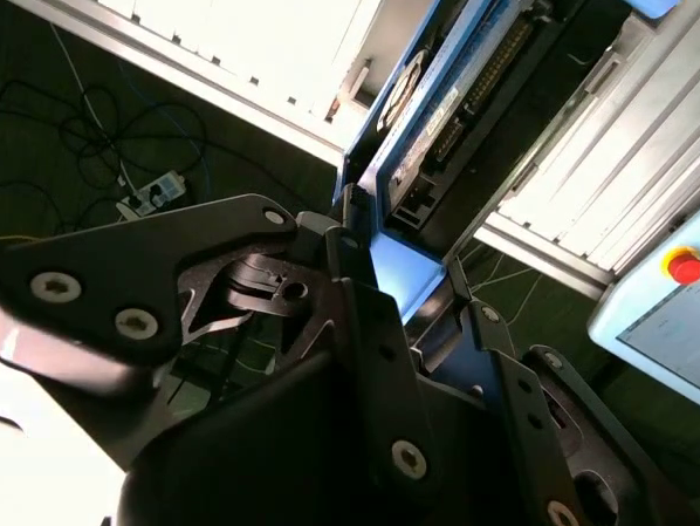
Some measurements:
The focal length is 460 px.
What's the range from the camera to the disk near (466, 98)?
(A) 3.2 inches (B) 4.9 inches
(B)
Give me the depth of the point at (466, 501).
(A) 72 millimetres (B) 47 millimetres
(A)
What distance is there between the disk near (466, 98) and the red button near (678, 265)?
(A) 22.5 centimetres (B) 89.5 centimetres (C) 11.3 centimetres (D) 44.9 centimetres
(D)
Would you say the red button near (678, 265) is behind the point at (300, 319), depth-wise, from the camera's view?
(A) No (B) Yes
(B)
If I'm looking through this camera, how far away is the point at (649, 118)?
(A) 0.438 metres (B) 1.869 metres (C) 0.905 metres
(A)
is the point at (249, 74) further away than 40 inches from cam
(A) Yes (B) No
(B)
